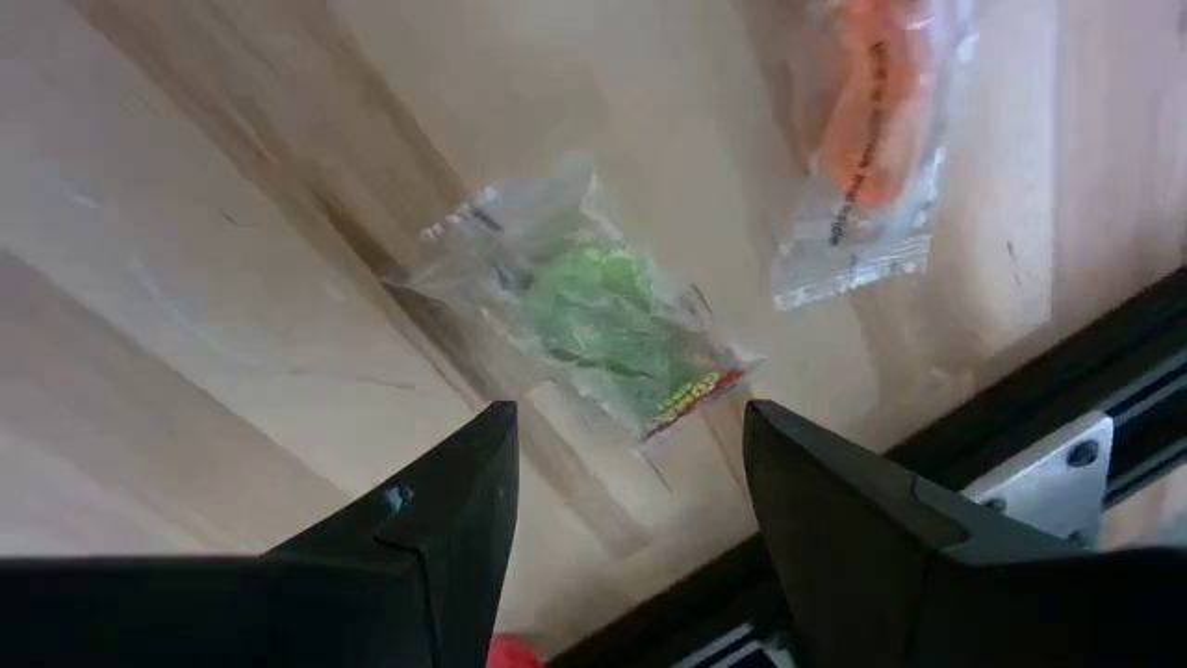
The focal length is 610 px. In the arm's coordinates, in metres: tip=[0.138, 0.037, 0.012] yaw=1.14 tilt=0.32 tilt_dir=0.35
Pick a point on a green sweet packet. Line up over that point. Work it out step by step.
Green sweet packet: at (603, 316)
Spot straight below the gripper: (612, 347)
Error right in the picture ~ -0.002 m
Error up in the picture ~ 0.008 m
Picture right, in the arm's axes = (cos(yaw), sin(yaw)) = (cos(1.14), sin(1.14)) = (0.418, 0.909)
Picture up, in the arm's axes = (-sin(yaw), cos(yaw)) = (-0.909, 0.418)
Move = error right * picture right + error up * picture up = -0.002 * (0.418, 0.909) + 0.008 * (-0.909, 0.418) = (-0.008, 0.002) m
New position = tip + move = (0.138, 0.037) + (-0.008, 0.002) = (0.130, 0.039) m
Length of the move = sqrt((-0.008)**2 + 0.002**2) = 0.008 m
Already lined up (within 0.02 m)? 0.008 < 0.02, so yes
